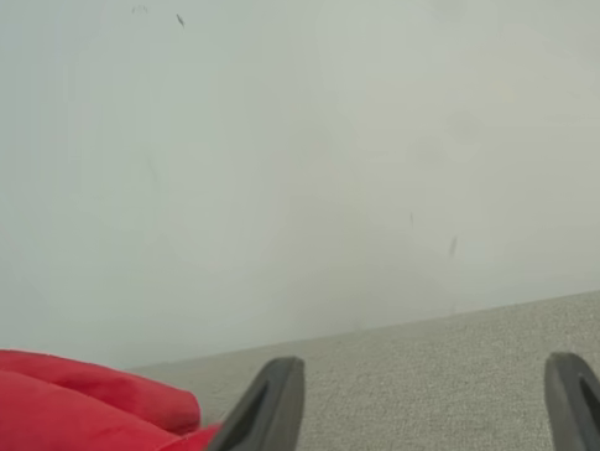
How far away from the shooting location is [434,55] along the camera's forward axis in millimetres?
502

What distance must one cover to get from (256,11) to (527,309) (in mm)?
331

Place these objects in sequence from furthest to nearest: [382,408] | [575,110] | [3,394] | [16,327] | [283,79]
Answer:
[16,327]
[283,79]
[575,110]
[382,408]
[3,394]

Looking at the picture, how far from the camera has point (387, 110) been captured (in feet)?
1.736

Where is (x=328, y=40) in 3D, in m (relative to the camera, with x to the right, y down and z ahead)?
(0.026, -0.151, 0.528)

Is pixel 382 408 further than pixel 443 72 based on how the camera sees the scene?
No

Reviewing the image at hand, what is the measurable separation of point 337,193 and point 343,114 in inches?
2.78

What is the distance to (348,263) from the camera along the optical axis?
0.586 meters

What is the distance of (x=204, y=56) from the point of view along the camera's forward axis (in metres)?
0.567

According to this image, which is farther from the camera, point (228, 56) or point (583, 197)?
point (228, 56)

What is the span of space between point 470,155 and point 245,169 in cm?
20.5

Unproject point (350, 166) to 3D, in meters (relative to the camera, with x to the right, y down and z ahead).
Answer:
(0.046, -0.052, 0.556)

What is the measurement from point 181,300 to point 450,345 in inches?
14.16

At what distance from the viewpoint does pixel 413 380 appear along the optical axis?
33.3 cm

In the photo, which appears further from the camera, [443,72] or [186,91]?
[186,91]

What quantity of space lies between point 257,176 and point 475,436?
369mm

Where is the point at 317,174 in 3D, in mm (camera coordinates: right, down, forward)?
(17, -46, 568)

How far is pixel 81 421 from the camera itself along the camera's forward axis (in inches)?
9.23

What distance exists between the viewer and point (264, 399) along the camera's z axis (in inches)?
3.77

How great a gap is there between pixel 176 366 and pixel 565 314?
0.301 meters

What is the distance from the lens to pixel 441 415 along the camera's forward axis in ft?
0.954

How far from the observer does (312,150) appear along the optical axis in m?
0.562

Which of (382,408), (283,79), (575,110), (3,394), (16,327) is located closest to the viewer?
(3,394)
